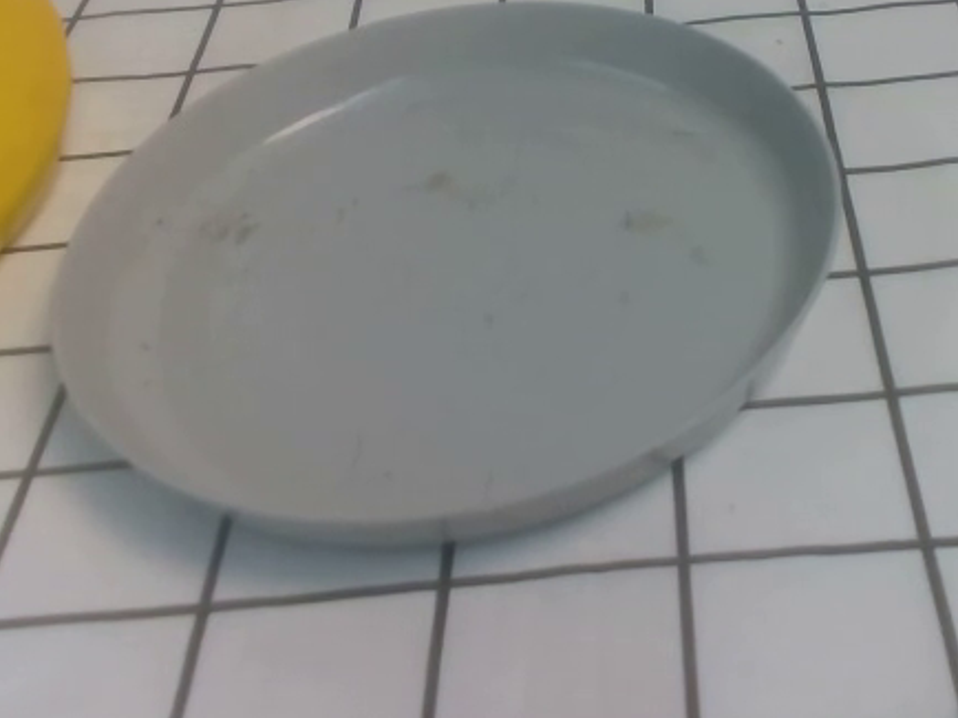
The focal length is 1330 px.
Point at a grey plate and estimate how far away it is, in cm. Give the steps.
Position in the image: (460, 264)
Opposite edges: (56, 346), (838, 204)
Span in the image = √((838 − 56)² + (346 − 204)²) = 795 px
Actual span ≈ 18.4 cm
Distance = focal length × actual span ÷ span in the image = 1330 × 18.4 ÷ 795 = 30.8 cm
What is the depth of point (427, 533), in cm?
26.4
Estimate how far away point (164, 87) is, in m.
0.416
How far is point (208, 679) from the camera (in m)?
0.258
